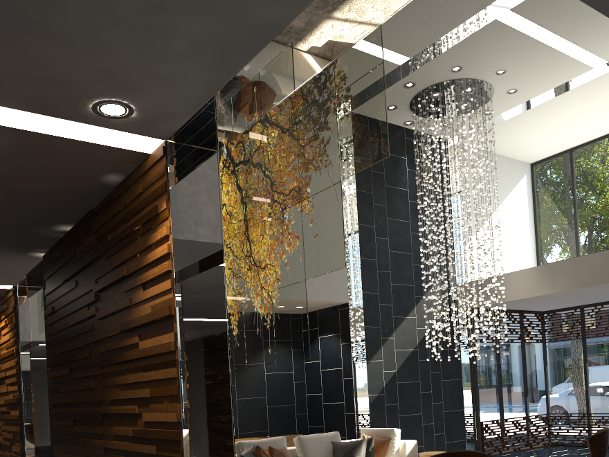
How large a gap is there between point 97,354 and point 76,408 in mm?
725

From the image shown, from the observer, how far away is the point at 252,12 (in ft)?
7.86

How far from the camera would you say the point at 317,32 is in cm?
254

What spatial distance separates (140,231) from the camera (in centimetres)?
355

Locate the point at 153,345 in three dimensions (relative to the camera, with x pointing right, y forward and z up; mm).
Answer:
(-842, 3261, -637)

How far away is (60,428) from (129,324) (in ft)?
6.75

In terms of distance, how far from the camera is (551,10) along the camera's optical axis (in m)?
8.27

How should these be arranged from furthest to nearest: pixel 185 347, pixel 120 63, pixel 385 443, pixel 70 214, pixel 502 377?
pixel 502 377 > pixel 385 443 > pixel 70 214 > pixel 185 347 > pixel 120 63

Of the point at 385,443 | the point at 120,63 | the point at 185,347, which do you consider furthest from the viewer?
the point at 385,443

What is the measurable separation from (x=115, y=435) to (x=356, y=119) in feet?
8.42

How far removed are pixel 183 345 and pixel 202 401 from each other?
0.31 m

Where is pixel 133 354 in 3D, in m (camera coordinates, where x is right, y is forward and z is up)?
(-1.02, 3.50, -0.73)

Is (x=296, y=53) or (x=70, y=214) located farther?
(x=70, y=214)

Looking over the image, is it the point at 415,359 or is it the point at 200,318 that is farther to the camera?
the point at 415,359

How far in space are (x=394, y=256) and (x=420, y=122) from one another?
2145 mm

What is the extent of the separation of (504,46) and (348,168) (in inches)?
230

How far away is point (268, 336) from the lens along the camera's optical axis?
15.2 feet

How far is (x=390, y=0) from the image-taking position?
7.82 feet

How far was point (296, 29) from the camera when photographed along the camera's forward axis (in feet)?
8.24

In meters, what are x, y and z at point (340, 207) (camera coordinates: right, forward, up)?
(0.24, 4.07, 0.13)

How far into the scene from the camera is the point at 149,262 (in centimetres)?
341

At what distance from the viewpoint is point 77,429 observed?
4.46 meters

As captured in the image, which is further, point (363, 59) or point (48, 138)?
point (363, 59)
